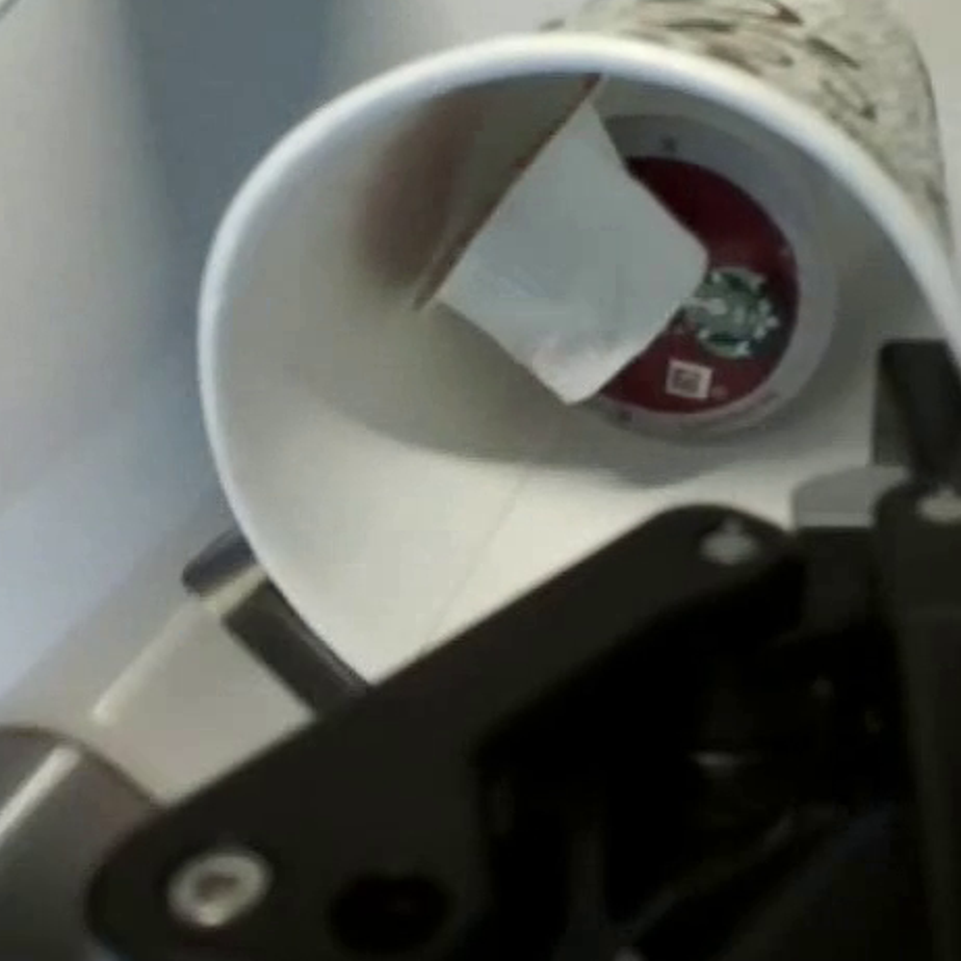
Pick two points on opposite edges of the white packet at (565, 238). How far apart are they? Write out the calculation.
Physical size ~ 2.9 cm
Edge pixels: (506, 192), (669, 321)
Apparent size = sqrt((669 - 506)**2 + (321 - 192)**2) = 208 px
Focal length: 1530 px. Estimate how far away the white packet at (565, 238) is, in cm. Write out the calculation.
Depth = focal length * physical size / apparent size = 1530 * 2.9 / 208 = 21.3 cm
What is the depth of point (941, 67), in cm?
28.0
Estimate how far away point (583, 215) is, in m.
0.207
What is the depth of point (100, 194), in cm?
33.6
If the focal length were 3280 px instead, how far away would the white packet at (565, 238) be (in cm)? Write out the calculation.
Depth = focal length * physical size / apparent size = 3280 * 2.9 / 208 = 45.7 cm
